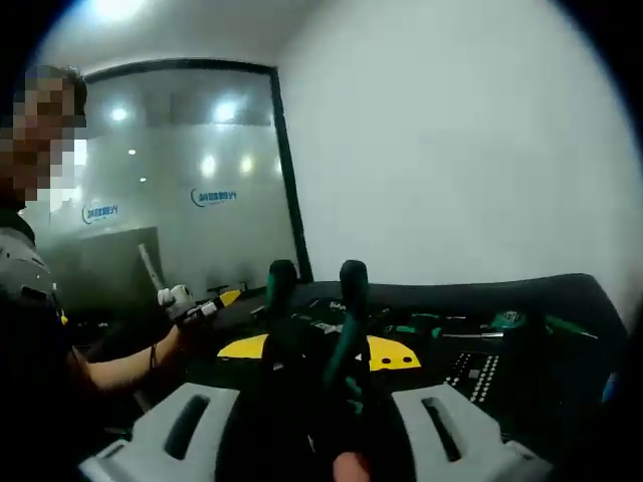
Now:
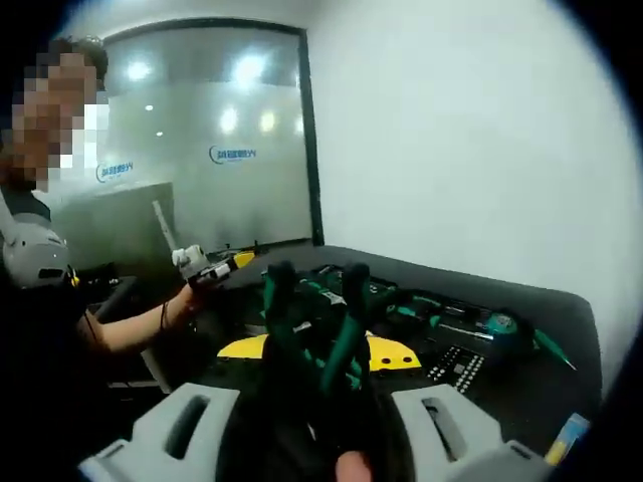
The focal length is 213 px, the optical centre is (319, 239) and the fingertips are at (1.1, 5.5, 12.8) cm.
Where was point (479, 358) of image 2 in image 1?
[494, 358]
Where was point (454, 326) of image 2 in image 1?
[459, 333]
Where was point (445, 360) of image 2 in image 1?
[457, 368]
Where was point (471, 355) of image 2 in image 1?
[484, 357]
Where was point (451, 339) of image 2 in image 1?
[459, 347]
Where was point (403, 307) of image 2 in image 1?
[401, 326]
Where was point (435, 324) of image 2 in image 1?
[438, 336]
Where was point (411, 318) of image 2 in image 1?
[411, 335]
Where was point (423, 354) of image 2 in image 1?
[431, 367]
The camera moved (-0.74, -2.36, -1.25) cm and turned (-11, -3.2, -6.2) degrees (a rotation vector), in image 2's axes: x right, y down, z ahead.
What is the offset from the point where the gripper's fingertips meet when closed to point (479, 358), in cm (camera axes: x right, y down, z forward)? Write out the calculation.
Same point in image 1: (494, 358)
Lens distortion: too large to triangulate
Depth by eye ≈ 17.6 cm
Right of the camera ≈ 19.9 cm
Down from the camera ≈ 14.9 cm
From the fingertips = (right, down, depth) − fingertips = (19.9, 14.9, 17.6) − (1.1, 5.5, 12.8) = (18.8, 9.4, 4.8) cm
Between the fingers? no
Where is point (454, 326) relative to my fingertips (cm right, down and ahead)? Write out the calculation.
Same point in image 1: (459, 333)
Lens distortion: too large to triangulate
Depth by eye ≈ 25.9 cm
Right of the camera ≈ 20.7 cm
Down from the camera ≈ 13.4 cm
From the fingertips = (right, down, depth) − fingertips = (20.7, 13.4, 25.9) − (1.1, 5.5, 12.8) = (19.6, 7.9, 13.1) cm
Between the fingers? no
